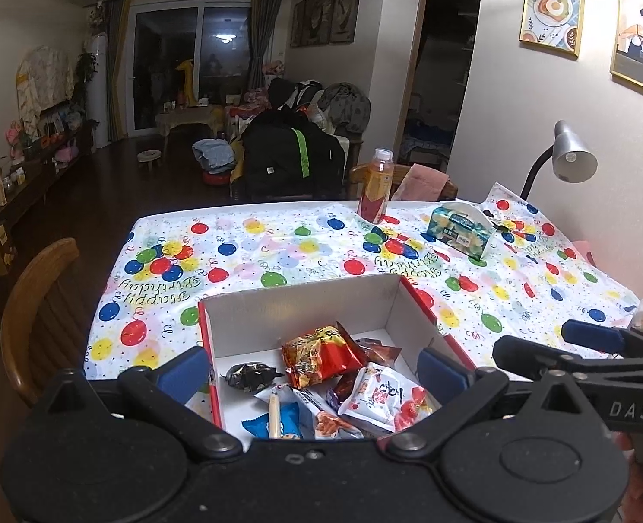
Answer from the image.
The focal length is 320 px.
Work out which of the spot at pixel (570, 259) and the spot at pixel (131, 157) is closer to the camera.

the spot at pixel (570, 259)

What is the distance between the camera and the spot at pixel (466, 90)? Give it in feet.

approximately 4.2 ft

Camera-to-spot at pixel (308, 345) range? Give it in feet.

approximately 1.2 ft

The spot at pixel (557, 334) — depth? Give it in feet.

approximately 1.7 ft

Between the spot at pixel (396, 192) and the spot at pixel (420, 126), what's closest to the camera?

the spot at pixel (396, 192)

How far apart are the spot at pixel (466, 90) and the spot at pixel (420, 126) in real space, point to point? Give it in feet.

approximately 9.4 ft

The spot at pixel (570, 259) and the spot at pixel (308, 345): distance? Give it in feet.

approximately 2.8 ft

